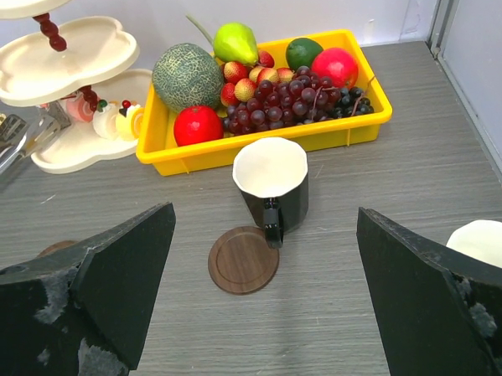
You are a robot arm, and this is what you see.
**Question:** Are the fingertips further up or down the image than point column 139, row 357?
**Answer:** Up.

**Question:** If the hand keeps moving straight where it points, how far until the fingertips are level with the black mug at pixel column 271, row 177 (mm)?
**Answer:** 151 millimeters.

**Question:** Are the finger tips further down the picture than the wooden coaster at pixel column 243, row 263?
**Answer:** No.

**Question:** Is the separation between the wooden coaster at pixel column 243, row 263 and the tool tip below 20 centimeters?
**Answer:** No.

